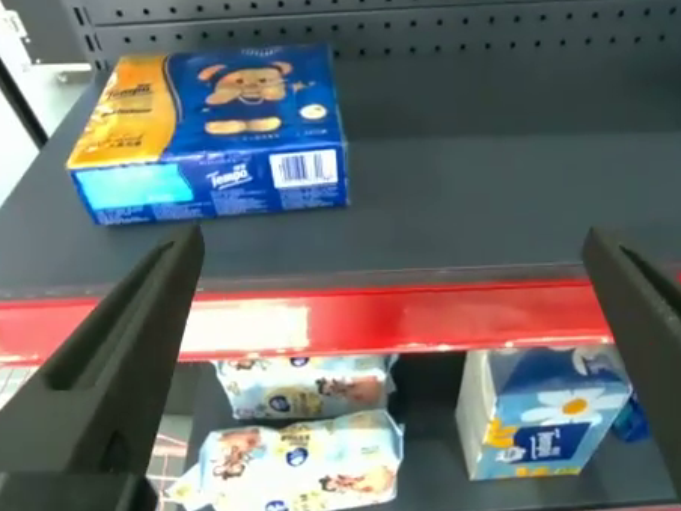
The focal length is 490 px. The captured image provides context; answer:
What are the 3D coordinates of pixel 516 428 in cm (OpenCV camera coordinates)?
(17.9, 17.7, 49.3)

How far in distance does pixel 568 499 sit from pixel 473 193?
44.3 centimetres

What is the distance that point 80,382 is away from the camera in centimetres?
8.4

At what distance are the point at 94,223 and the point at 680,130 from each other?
428 mm

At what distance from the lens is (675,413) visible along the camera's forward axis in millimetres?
88

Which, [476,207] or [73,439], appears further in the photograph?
[476,207]

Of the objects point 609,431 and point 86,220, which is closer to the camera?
point 86,220

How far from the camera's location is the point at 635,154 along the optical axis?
348 mm

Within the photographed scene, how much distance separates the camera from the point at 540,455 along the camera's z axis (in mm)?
537

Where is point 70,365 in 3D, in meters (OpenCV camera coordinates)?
(-0.046, 0.019, 0.084)

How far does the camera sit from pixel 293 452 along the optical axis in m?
0.51

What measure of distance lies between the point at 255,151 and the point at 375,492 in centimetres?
41.8

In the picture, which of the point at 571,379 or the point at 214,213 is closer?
the point at 214,213

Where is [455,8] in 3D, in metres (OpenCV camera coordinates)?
(0.106, -0.227, 0.451)

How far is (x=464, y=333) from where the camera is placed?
0.27m

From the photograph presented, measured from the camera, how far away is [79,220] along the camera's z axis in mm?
325

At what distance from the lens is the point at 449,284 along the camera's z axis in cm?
26.2

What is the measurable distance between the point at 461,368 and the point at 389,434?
201 millimetres

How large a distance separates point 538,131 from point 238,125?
0.23m

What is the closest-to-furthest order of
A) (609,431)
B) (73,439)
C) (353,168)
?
(73,439) < (353,168) < (609,431)

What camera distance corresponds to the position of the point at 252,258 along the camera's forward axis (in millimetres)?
288

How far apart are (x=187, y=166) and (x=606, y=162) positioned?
282 mm

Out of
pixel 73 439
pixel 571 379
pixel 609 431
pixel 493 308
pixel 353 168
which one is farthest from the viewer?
pixel 609 431
